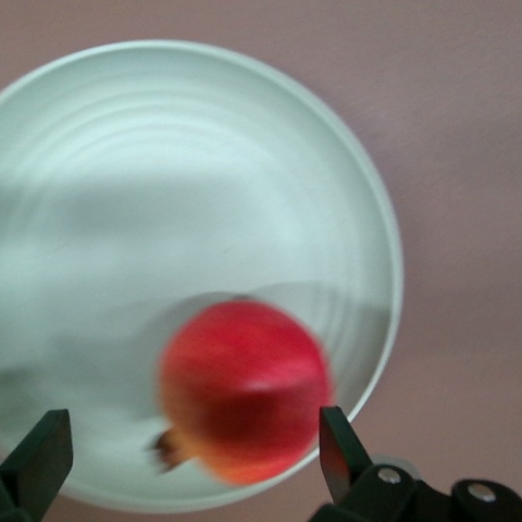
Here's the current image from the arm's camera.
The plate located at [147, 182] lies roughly 11.1 cm from the fingertips.
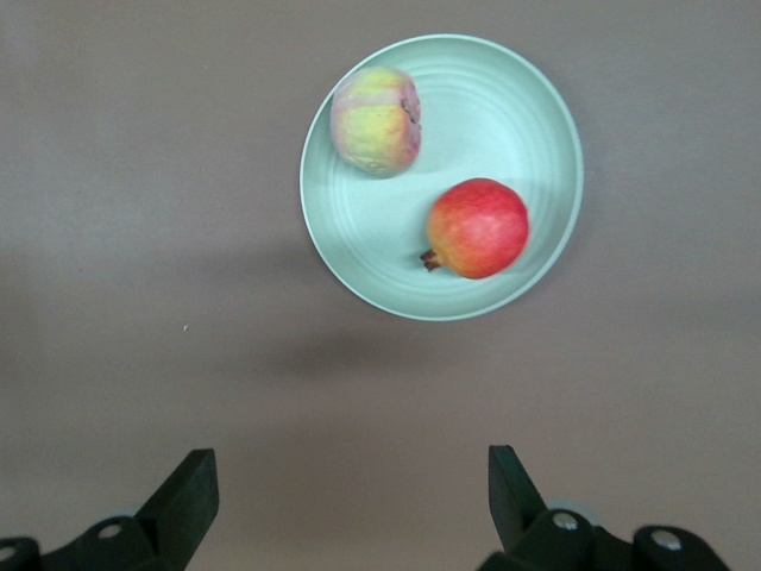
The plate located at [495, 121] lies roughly 30.3 cm from the fingertips.
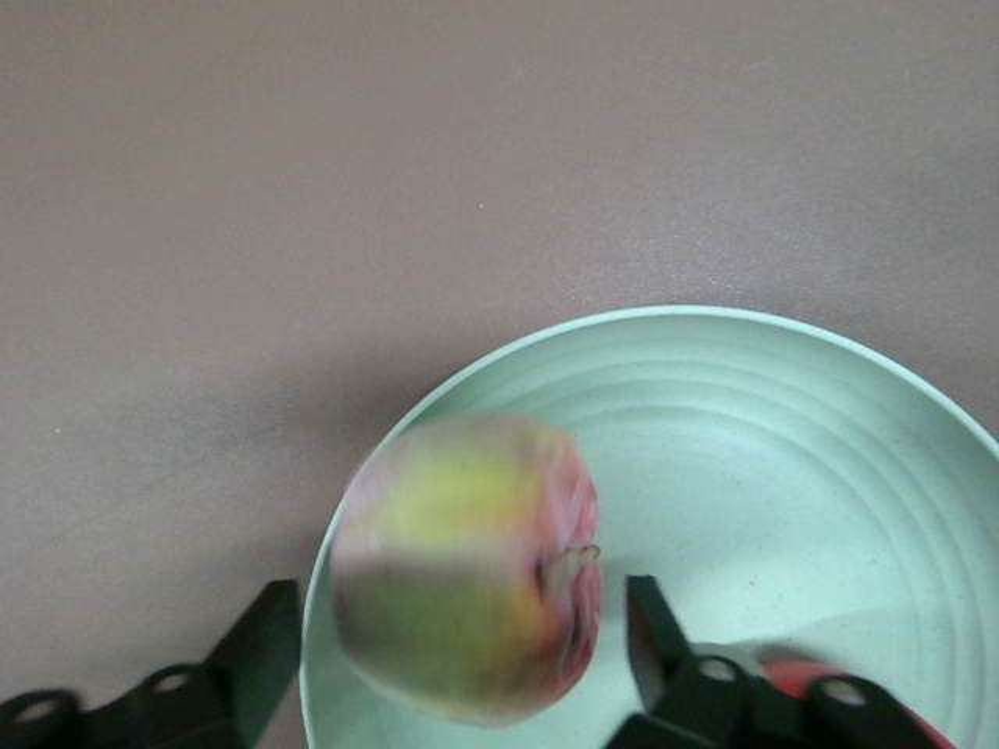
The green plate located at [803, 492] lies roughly 11.0 cm from the fingertips.
